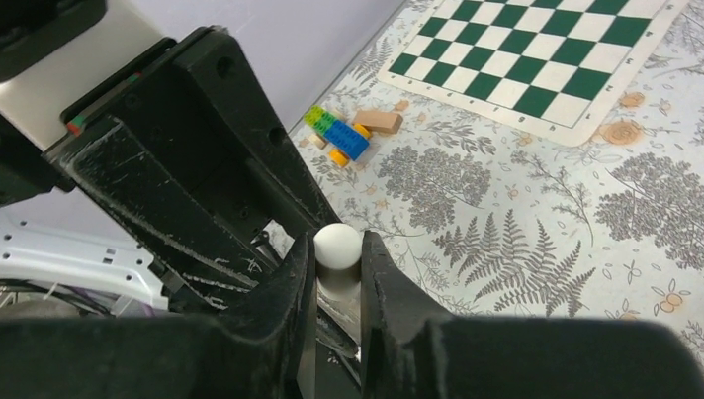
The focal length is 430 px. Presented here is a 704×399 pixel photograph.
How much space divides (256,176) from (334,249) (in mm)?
59

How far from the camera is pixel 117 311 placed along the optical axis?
0.74 metres

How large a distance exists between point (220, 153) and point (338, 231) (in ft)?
0.24

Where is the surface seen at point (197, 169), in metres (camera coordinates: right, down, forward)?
(-0.062, -0.012, 0.170)

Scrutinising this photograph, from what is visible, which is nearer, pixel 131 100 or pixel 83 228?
pixel 131 100

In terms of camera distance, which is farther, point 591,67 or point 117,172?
point 591,67

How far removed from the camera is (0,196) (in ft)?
0.79

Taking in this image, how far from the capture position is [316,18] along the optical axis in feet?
2.38

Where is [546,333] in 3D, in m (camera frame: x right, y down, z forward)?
(0.015, 0.010, 0.033)

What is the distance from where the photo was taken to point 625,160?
1.330 feet

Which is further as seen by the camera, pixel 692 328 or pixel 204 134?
pixel 692 328

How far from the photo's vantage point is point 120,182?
0.435ft

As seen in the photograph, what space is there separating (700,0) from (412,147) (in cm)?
33.1

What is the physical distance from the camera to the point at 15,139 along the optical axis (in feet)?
0.72

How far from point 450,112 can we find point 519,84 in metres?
0.09

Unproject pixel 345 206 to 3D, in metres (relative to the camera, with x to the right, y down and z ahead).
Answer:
(-0.009, 0.009, 0.569)

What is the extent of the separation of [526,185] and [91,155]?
41.3 cm

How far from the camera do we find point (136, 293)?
431 mm

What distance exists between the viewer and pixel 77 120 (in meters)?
0.14

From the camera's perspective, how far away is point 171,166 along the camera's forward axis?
162 mm

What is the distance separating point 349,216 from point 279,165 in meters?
0.40

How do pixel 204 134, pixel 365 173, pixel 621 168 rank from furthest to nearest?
pixel 365 173, pixel 621 168, pixel 204 134

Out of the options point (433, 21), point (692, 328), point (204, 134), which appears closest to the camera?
point (204, 134)
